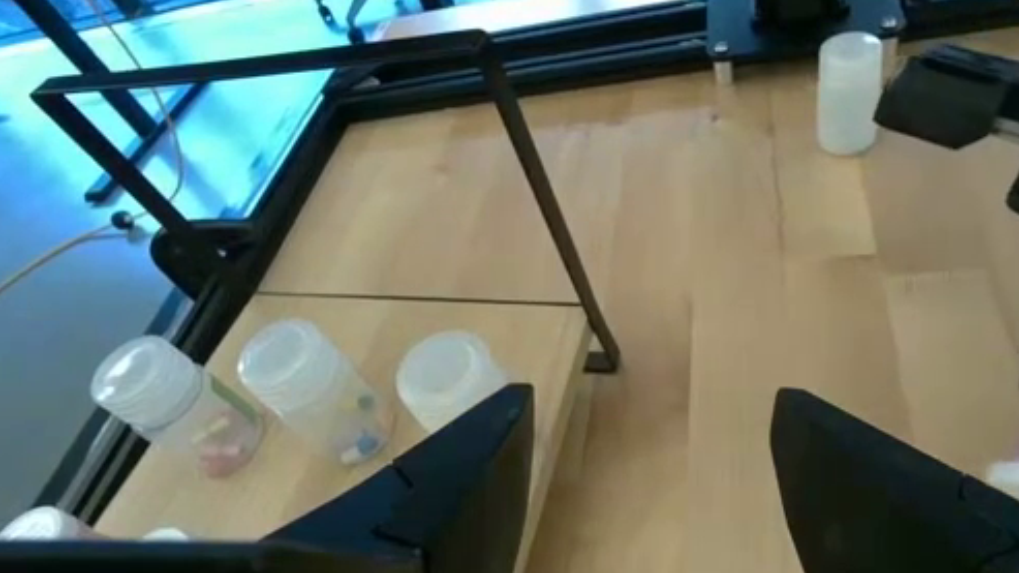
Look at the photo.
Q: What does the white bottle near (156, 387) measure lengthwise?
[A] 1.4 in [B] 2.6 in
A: [B] 2.6 in
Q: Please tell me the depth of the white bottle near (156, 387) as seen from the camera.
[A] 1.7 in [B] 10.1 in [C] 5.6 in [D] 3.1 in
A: [B] 10.1 in
